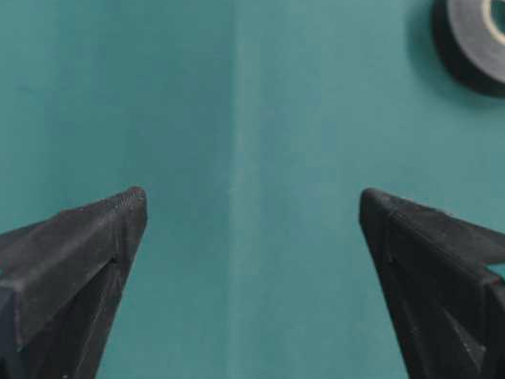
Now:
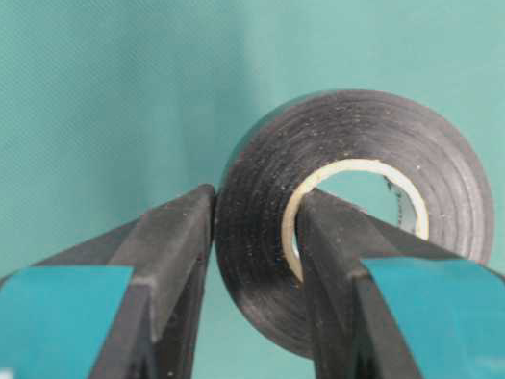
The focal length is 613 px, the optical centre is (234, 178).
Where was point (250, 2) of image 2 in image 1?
[240, 2]
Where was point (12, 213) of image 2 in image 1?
[19, 146]
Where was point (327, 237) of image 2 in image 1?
on the gripper
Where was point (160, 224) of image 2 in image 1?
on the gripper
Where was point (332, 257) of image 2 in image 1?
on the gripper
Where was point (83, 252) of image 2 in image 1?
on the gripper
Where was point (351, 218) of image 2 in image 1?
on the gripper
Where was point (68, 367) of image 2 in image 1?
on the gripper
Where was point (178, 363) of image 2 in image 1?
on the gripper
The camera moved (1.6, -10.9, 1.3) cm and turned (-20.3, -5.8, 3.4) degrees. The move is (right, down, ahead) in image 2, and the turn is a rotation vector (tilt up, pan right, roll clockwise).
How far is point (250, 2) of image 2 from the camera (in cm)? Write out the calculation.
Same point in image 1: (240, 2)
Lens distortion: small
With the camera's turn undone = (240, 2) rotated by (20.3, 5.8, -3.4) degrees = (290, -277)
Parallax in y = -277 − 2 = -279 px
Pixels from centre = -277 − 178 = -455 px
Depth = (focal length × move down − pixels from centre × move ahead) / parallax = (613 × (-10.9) − (-455) × 1.3) / (-279) = (-6681.7 − (-591.5)) / (-279) = -6090.2 / (-279) = 21.8 cm
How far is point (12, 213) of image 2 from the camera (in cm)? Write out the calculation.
Same point in image 1: (19, 146)
Lens distortion: small
With the camera's turn undone = (19, 146) rotated by (20.3, 5.8, -3.4) degrees = (64, -69)
Parallax in y = -69 − 213 = -282 px
Pixels from centre = -69 − 178 = -247 px
Depth = (focal length × move down − pixels from centre × move ahead) / parallax = (613 × (-10.9) − (-247) × 1.3) / (-282) = (-6681.7 − (-321.1)) / (-282) = -6360.6 / (-282) = 22.6 cm
